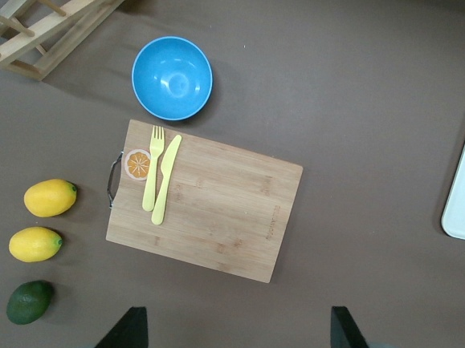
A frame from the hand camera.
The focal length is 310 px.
Input: I want to know how far the dark green fruit is from the camera. Answer in inches. Answer in JSON.
Output: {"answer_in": 22.7}
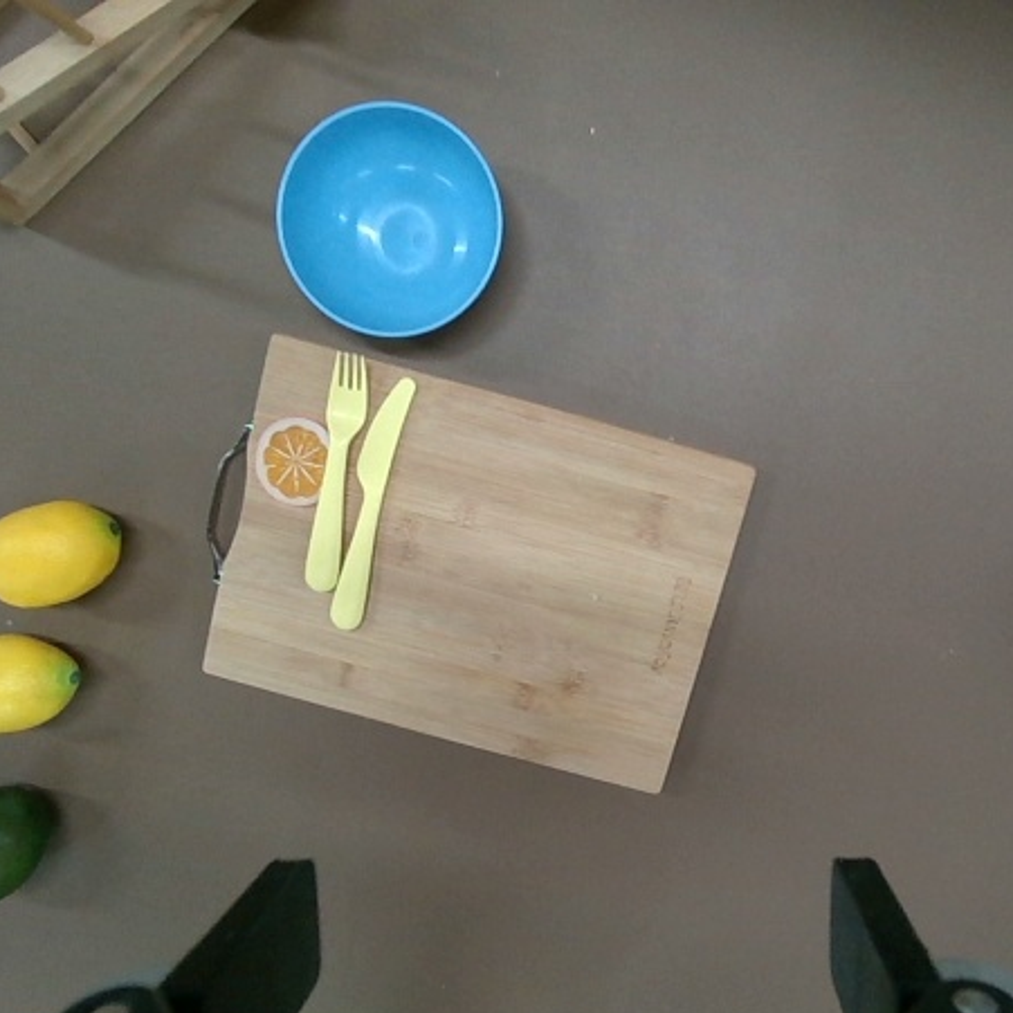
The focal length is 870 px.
Input: I want to know how far the orange is from the camera. Answer in inches. Answer in JSON.
Output: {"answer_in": 22.4}
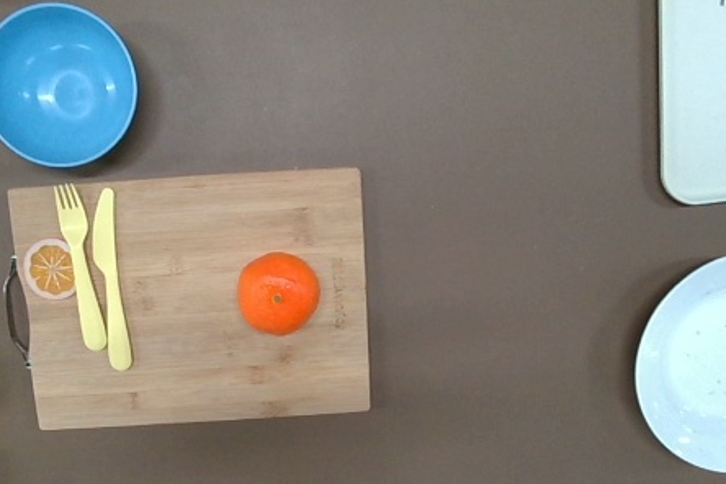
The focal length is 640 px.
Input: I want to know how far the plate @ (725, 344) is from the camera. Answer in inches. Answer in JSON.
Output: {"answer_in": 24.8}
